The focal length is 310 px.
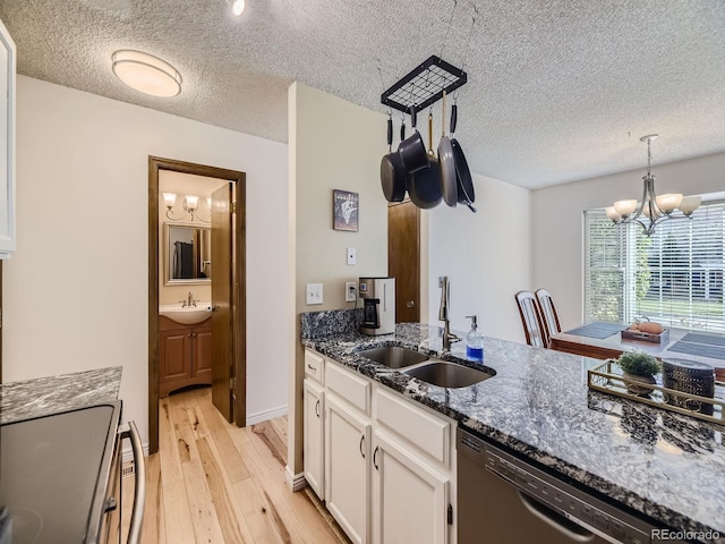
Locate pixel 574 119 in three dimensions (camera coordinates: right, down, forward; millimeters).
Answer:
(1607, -1153, 2336)

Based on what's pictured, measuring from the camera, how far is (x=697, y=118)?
2281 millimetres

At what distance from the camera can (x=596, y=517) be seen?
63 centimetres

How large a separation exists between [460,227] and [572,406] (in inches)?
109

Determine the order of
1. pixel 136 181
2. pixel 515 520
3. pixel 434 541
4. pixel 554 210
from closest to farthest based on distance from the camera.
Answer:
pixel 515 520 → pixel 434 541 → pixel 136 181 → pixel 554 210

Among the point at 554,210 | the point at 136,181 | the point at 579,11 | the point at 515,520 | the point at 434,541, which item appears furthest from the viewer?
the point at 554,210

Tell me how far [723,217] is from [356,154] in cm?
389

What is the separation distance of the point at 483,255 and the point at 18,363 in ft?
13.3

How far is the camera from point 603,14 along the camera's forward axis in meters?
1.33

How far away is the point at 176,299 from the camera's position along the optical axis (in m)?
3.60

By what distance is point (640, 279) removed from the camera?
3.72 meters

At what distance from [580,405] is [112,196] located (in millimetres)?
2706

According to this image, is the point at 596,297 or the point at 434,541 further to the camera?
the point at 596,297

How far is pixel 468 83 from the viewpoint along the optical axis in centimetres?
186

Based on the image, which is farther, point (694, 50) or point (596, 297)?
point (596, 297)

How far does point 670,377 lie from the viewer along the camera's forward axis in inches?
38.4

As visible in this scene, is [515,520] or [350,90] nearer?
[515,520]

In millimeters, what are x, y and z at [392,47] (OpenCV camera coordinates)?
(149, -1118, 1534)

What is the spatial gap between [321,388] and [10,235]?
141 cm

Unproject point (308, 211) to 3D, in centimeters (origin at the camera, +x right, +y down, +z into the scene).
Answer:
(-32, -36, 185)

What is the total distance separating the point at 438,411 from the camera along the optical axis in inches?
38.8

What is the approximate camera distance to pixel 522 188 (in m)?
4.39

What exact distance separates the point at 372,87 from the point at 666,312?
409cm
